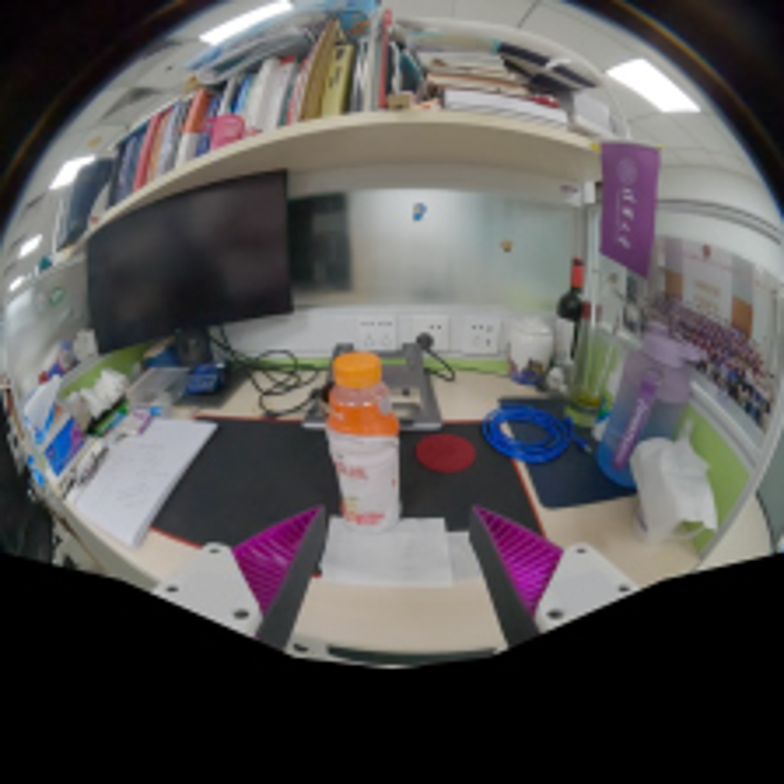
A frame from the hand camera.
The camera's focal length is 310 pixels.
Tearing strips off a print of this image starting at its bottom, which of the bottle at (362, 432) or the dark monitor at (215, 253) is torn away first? the bottle
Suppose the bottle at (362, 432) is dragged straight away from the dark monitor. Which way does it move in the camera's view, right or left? right
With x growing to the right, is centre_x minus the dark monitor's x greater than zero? yes
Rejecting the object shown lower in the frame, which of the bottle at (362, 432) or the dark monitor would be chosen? the dark monitor
